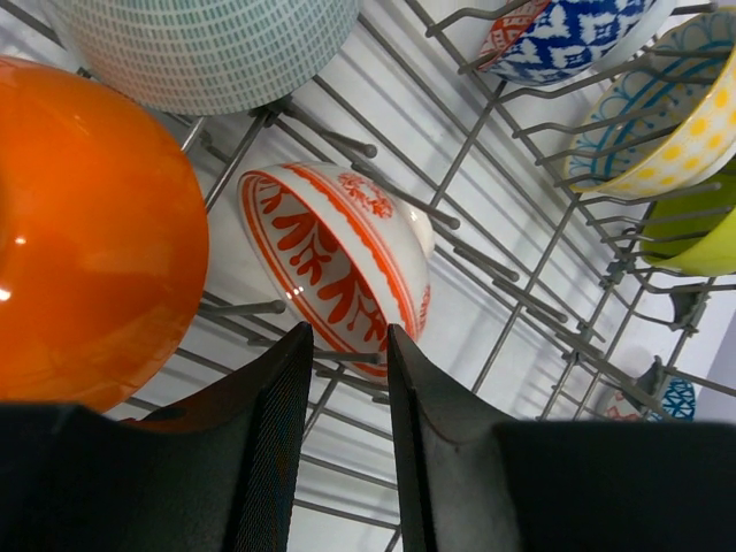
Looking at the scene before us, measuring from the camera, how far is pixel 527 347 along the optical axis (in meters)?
0.390

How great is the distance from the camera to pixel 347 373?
263 millimetres

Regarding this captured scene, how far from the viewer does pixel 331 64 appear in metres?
0.248

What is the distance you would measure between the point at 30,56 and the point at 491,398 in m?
0.366

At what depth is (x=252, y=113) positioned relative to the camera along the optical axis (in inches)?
8.21

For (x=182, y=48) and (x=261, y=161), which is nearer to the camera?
(x=182, y=48)

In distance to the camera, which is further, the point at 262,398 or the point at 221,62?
the point at 221,62

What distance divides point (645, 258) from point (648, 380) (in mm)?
105

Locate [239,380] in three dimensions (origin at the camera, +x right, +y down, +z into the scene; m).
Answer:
(-0.026, 0.021, 0.094)

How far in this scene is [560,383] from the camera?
14.35 inches

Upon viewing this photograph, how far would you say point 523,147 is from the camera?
33.6cm

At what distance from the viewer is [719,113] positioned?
0.228 m

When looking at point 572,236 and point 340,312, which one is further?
point 572,236

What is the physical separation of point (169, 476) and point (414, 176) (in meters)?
0.265

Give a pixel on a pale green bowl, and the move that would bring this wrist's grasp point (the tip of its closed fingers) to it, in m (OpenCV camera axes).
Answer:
(207,46), offset (-0.040, -0.085, -0.020)

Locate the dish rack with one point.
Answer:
(519, 286)

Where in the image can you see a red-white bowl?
(345, 265)

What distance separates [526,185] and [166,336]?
0.963 ft

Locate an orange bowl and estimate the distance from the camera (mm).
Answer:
[92,230], 111 mm

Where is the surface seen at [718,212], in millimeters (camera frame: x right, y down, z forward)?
(224, -42, 283)

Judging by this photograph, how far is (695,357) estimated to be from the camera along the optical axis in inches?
22.54
